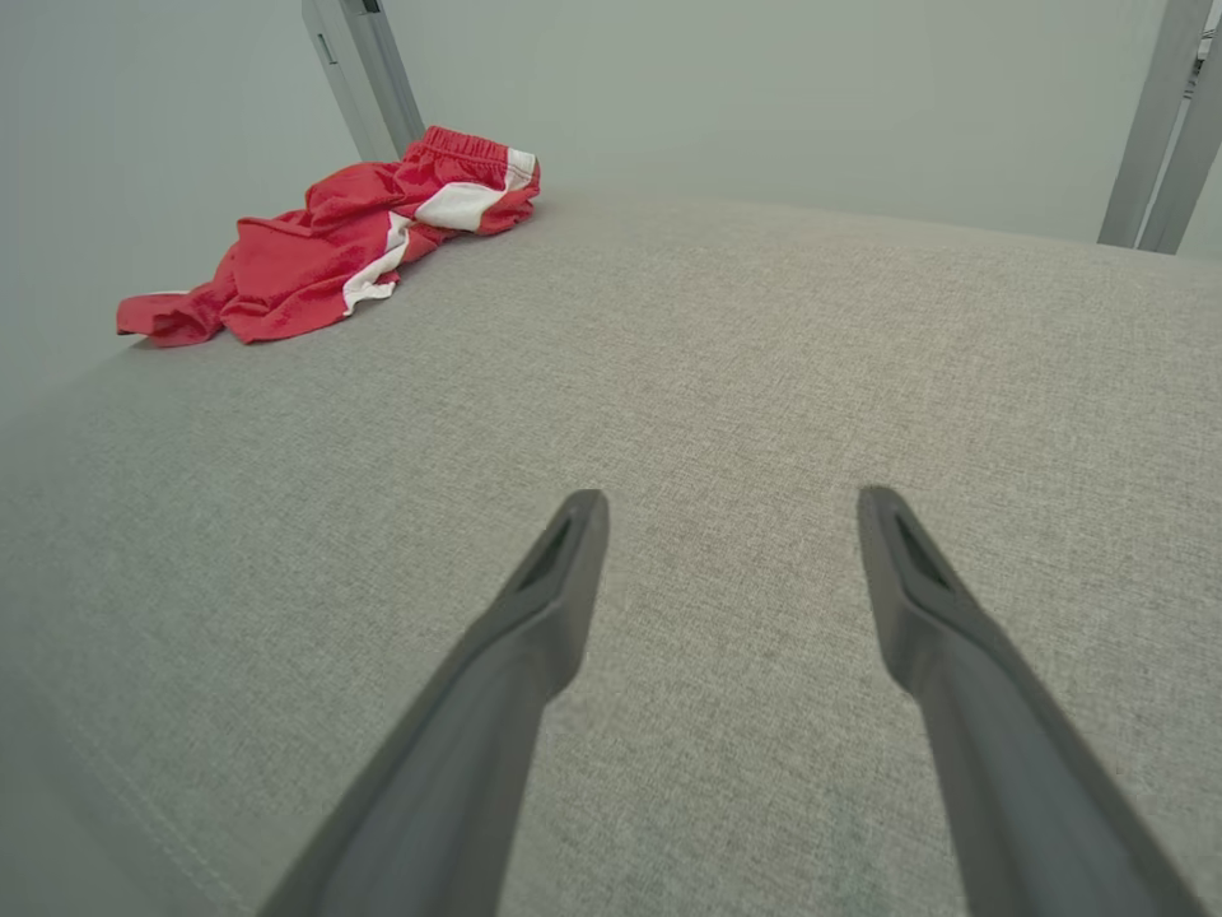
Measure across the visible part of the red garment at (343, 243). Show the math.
Actual size ≈ 26.9 cm
Endpoints: (154, 338), (525, 152)
Size in the image = √((525 − 154)² + (338 − 152)²) = 415 px
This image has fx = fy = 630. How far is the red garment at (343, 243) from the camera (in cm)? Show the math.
Depth = focal length × actual size / size in the image = 630 × 26.9 / 415 = 40.8 cm
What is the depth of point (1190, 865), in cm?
13.9
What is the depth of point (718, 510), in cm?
22.8
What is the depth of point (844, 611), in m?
0.194
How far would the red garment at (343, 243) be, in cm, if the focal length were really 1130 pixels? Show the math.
Depth = focal length × actual size / size in the image = 1130 × 26.9 / 415 = 73.2 cm
